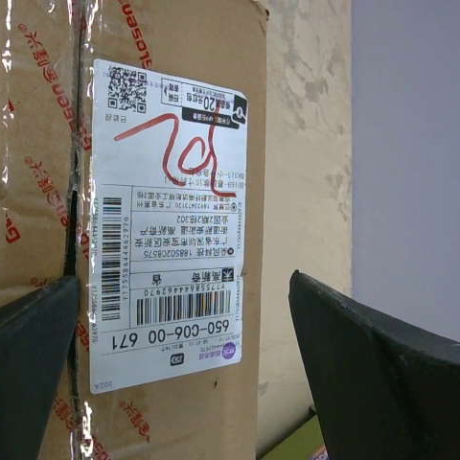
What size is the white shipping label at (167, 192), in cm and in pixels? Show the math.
True size ≈ 12.6 cm
Opposite edges: (163, 378), (170, 76)
Size in pixels = sqrt((170 - 163)^2 + (378 - 76)^2) = 302 px
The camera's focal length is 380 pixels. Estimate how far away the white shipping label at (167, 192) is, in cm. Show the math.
Depth = focal length * true size / size in pixels = 380 * 12.6 / 302 = 15.9 cm
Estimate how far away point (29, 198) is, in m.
0.126
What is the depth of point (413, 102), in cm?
46.2
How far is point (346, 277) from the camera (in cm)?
53.6
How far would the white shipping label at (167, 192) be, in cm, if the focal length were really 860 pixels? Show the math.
Depth = focal length * true size / size in pixels = 860 * 12.6 / 302 = 35.9 cm
